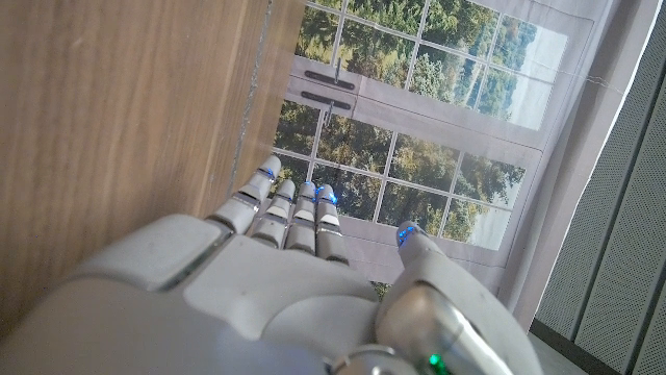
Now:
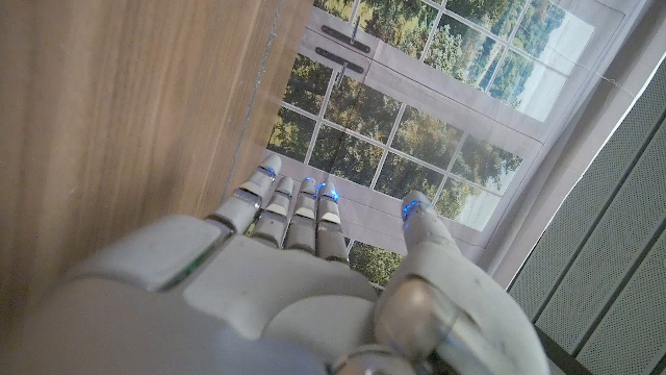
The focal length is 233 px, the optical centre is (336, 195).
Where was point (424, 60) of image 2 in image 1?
[408, 89]
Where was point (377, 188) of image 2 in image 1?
[380, 220]
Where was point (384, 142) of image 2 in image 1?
[381, 172]
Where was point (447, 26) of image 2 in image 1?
[426, 54]
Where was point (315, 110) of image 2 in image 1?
[307, 151]
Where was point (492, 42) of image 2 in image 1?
[472, 62]
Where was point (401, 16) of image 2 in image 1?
[380, 51]
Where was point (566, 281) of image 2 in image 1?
[598, 290]
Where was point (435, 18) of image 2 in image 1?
[413, 49]
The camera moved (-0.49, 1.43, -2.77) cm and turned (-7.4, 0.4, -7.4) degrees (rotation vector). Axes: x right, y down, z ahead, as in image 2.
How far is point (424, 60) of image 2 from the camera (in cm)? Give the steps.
In image 1: (408, 89)
Lens distortion: small, but non-square pixels can throw off triangulation
Estimated depth ≈ 58.9 cm
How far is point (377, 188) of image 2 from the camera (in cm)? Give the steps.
In image 1: (380, 220)
Lens distortion: small
Without the rotation = (380, 220) rotated by (7.4, -0.4, 7.4) degrees = (376, 195)
Shift in y = 195 − 188 = 7 px, too small to triangulate
Estimated depth ≈ 66.4 cm
